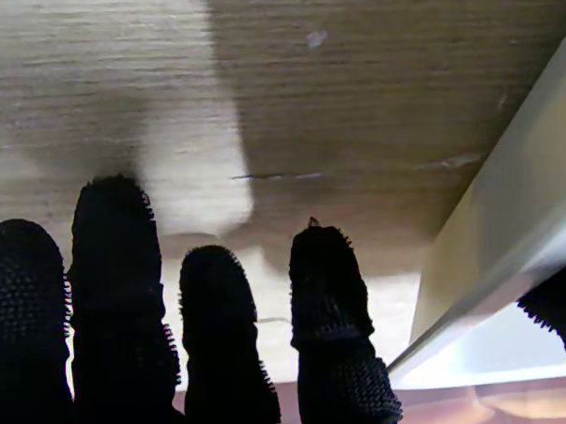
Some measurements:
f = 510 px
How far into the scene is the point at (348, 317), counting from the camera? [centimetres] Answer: 10.4 centimetres from the camera.
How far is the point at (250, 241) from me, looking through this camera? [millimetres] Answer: Somewhere near 147 millimetres.
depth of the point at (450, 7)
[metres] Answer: Depth: 0.080 metres.
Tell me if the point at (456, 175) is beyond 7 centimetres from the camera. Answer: yes
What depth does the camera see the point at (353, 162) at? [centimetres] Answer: I'd say 11.5 centimetres.
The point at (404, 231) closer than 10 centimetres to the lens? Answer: no
